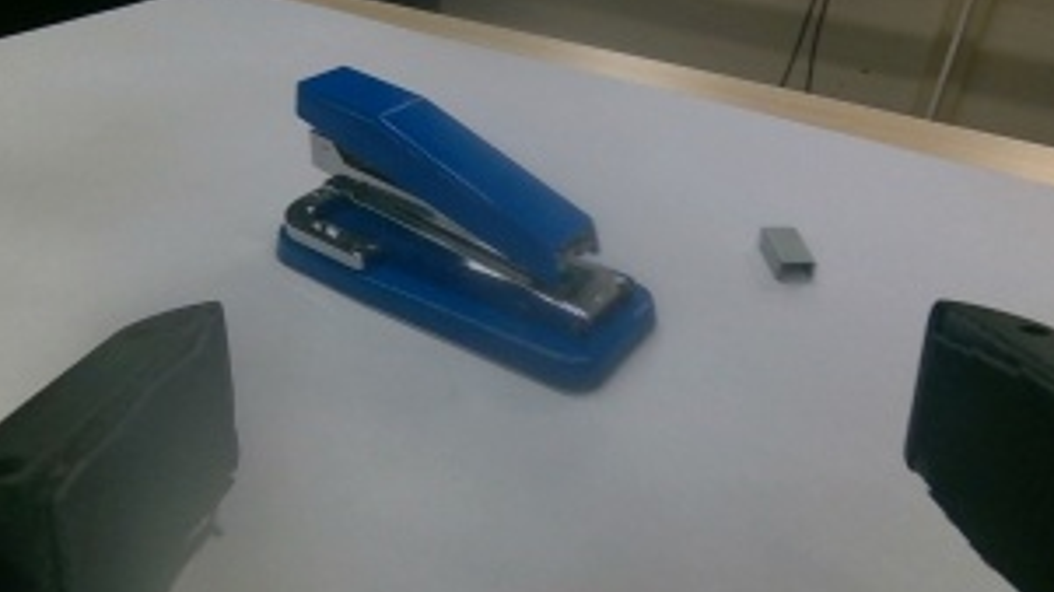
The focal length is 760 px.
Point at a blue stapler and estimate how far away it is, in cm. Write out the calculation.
Pixel: (435, 232)
Edge pixels: (416, 324), (501, 155)
Apparent size = sqrt((501 - 416)^2 + (324 - 155)^2) = 189 px
Actual size: about 5.9 cm
Distance = focal length * actual size / apparent size = 760 * 5.9 / 189 = 23.7 cm
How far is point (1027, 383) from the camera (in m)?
0.07
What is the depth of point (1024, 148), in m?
0.40
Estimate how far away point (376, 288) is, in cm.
24.6
